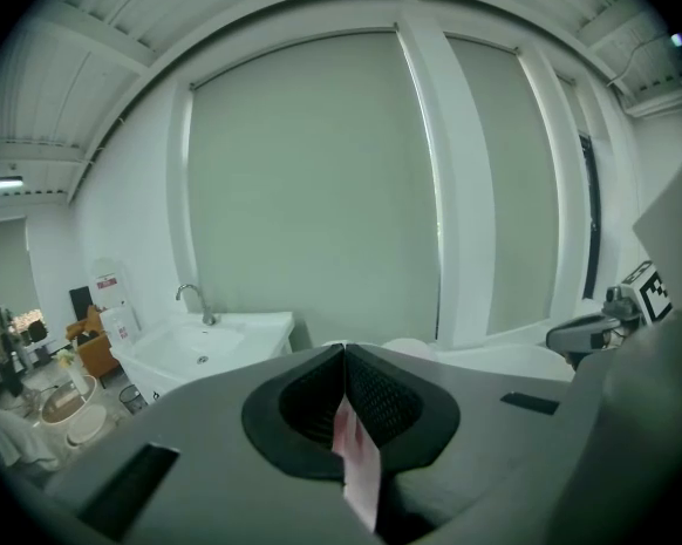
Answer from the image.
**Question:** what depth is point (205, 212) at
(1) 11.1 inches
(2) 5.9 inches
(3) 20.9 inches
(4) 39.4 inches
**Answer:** 4

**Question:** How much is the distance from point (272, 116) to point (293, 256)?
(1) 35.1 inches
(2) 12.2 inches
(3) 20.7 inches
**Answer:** 1

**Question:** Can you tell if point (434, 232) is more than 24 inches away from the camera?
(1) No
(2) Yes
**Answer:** 2

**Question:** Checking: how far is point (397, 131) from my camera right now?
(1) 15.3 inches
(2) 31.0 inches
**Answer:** 2

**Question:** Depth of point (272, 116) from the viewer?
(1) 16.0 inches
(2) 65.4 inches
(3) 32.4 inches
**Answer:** 3

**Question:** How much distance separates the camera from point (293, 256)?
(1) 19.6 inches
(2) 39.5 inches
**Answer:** 2

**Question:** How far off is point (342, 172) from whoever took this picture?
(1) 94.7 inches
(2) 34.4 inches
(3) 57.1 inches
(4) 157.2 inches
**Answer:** 2

